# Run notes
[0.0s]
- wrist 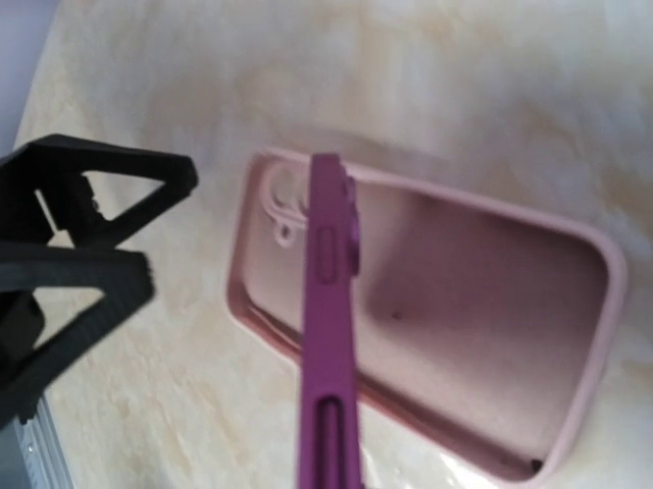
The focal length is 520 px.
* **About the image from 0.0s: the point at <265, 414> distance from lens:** 219 millimetres
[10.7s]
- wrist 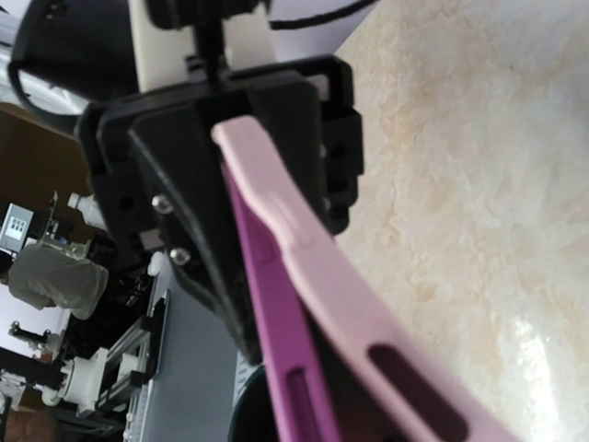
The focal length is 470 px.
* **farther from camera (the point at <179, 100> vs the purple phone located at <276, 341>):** the point at <179, 100>
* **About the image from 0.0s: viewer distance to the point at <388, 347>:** 176 millimetres
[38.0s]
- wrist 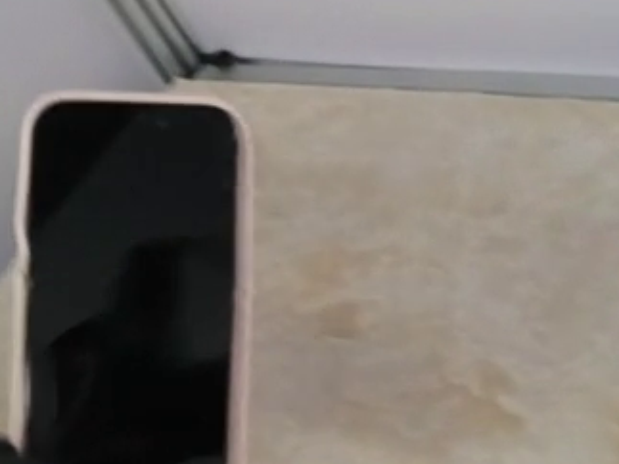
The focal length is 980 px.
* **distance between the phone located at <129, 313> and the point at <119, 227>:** 29 millimetres
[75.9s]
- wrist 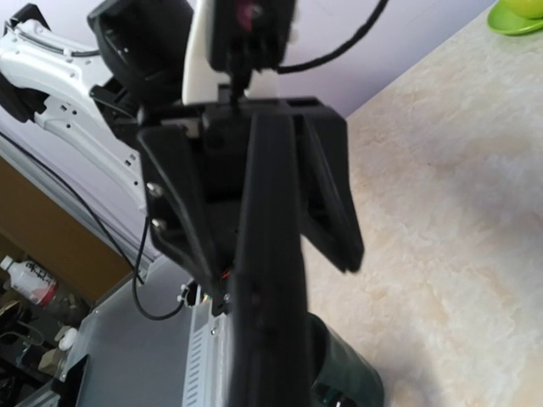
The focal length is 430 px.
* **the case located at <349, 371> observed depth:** 287 millimetres
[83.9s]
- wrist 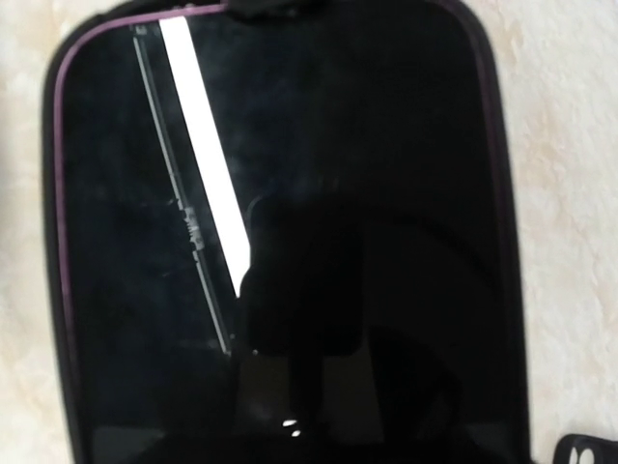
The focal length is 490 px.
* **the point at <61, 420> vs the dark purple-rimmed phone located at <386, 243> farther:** the point at <61, 420>
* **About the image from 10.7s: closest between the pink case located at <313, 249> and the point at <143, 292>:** the pink case located at <313, 249>
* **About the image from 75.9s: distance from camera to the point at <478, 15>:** 633 millimetres
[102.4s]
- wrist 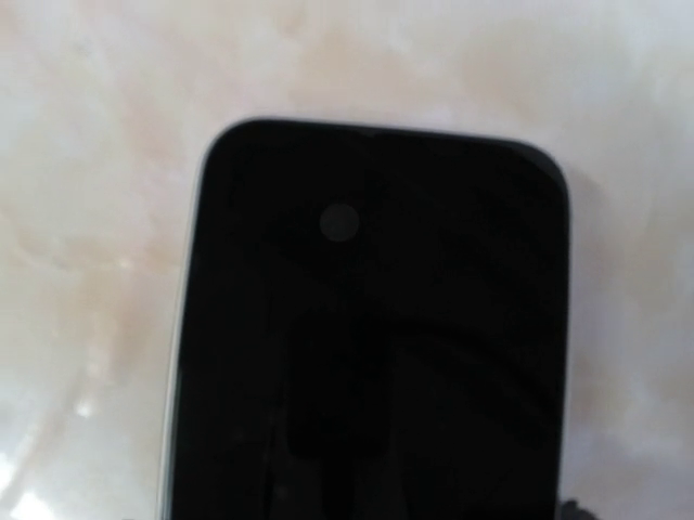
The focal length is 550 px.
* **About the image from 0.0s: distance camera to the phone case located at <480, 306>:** 153 millimetres
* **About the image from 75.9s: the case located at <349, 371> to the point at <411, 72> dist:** 527 millimetres
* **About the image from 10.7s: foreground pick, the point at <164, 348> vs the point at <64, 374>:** the point at <164, 348>
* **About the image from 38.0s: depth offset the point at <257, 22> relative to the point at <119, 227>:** 477 millimetres
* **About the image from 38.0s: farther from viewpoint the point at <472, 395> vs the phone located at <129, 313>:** the point at <472, 395>
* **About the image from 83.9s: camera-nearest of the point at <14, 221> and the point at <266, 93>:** the point at <266, 93>
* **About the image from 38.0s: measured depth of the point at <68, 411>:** 314 millimetres
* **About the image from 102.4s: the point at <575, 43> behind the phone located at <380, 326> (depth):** 49 millimetres
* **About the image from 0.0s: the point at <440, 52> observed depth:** 165 millimetres
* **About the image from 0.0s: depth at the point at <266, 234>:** 222 millimetres
